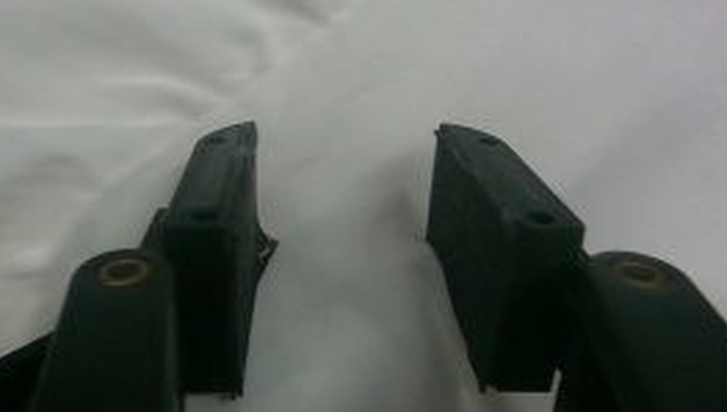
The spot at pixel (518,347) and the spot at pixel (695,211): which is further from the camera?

the spot at pixel (695,211)

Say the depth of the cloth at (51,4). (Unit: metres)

approx. 0.154 metres

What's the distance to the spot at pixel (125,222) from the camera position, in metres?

approx. 0.129 metres

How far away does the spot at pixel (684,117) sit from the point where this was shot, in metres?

approx. 0.172 metres

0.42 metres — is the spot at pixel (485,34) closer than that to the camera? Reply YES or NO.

YES

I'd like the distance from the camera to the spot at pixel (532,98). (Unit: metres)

approx. 0.169 metres

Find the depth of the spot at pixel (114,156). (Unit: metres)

approx. 0.139 metres

